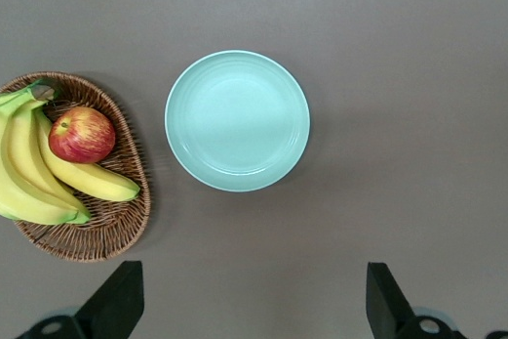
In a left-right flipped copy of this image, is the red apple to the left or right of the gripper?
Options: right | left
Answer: right
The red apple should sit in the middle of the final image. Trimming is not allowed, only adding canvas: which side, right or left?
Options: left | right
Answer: left
